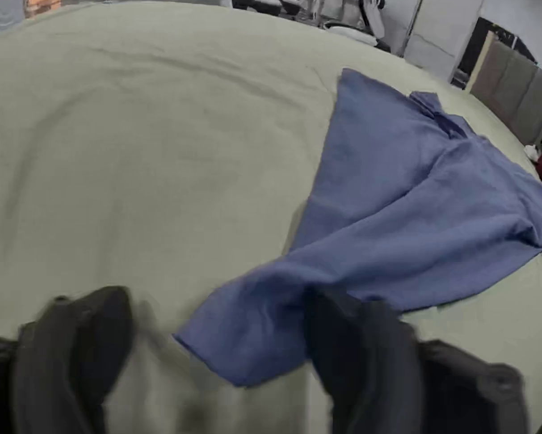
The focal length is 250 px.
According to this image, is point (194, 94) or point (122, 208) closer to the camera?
point (122, 208)

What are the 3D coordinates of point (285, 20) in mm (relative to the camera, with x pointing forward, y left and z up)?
(703, -84, 665)

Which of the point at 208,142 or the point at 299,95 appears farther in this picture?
the point at 299,95

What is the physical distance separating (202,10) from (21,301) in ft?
2.688

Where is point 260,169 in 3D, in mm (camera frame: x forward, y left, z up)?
(178, 7, 33)

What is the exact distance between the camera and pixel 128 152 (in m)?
0.151

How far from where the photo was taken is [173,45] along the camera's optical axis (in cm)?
30.5

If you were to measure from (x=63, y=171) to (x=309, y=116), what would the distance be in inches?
9.04

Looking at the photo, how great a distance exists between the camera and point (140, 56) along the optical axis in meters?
0.258

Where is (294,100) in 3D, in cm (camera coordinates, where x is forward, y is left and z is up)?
(26.5, -3.0, 12.8)

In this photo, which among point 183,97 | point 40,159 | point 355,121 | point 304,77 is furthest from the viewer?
point 304,77

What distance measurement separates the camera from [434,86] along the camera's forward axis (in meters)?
0.670

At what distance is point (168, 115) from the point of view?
189mm

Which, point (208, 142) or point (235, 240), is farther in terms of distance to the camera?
point (208, 142)

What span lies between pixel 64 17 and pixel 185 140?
704mm

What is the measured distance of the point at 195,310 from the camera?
0.108m

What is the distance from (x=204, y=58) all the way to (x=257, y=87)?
0.343ft

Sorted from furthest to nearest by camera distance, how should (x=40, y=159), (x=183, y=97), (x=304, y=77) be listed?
(x=304, y=77), (x=183, y=97), (x=40, y=159)

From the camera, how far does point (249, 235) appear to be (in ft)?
0.462

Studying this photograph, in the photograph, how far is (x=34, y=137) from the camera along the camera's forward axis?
0.426 ft

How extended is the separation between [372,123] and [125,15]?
623 millimetres

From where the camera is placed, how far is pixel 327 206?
0.552ft

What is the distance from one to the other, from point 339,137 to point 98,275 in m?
0.221
